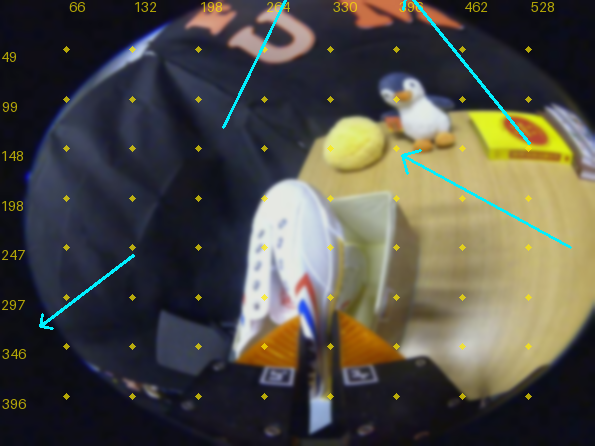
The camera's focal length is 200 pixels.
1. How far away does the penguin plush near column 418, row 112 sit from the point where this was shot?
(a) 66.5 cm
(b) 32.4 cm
b
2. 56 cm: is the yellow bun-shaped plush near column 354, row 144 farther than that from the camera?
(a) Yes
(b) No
b
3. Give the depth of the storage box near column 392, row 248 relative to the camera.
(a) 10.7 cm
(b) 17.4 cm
b
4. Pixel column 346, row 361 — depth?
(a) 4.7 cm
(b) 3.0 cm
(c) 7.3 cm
c
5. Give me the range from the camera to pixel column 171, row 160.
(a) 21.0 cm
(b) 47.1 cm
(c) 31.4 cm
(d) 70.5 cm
d
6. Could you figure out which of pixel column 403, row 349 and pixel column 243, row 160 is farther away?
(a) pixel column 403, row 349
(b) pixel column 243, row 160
b
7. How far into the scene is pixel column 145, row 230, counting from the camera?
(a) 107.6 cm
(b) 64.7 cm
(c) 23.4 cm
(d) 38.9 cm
b
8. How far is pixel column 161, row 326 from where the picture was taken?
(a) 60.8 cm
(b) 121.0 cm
a
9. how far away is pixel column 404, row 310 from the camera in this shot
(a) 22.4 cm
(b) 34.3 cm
a
